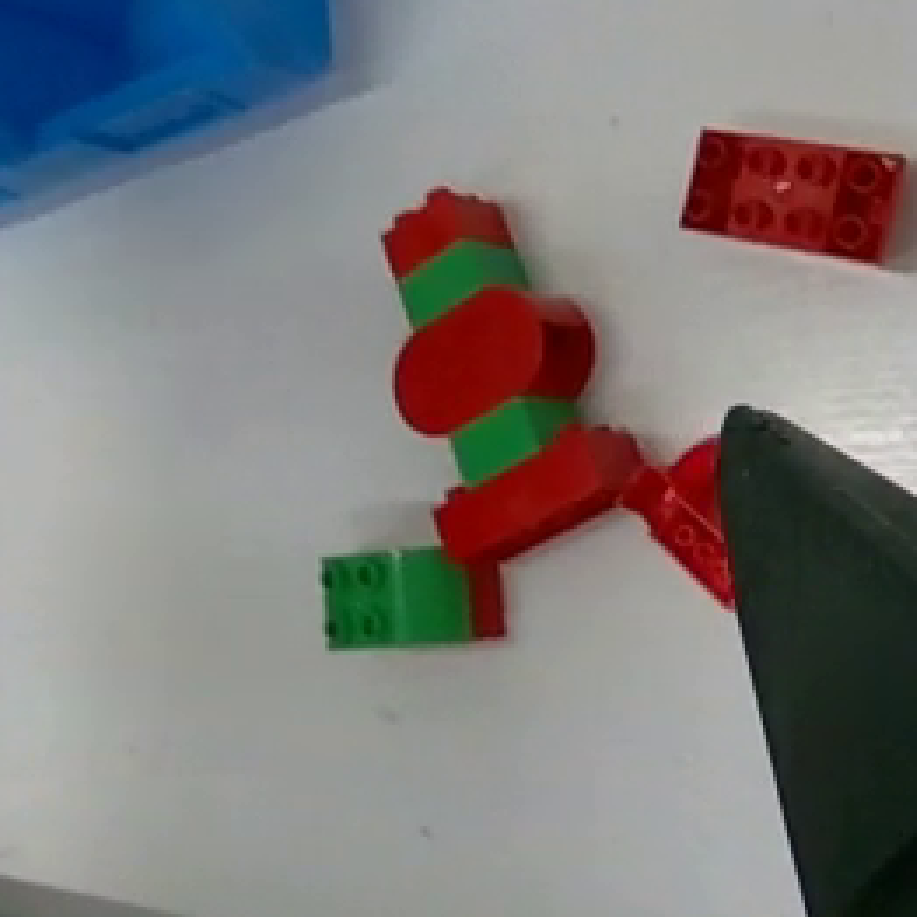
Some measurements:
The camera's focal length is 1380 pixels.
Q1. Is there more horizontal room between the tiny red lego near (x=813, y=197) and the right edge of the photo than between it and the left edge?
A1. no

Q2. If a robot misplaced the tiny red lego near (x=813, y=197) onto the small green brick near (x=470, y=267)'s location, which direction in the image fixes it, right or left?
A2. right

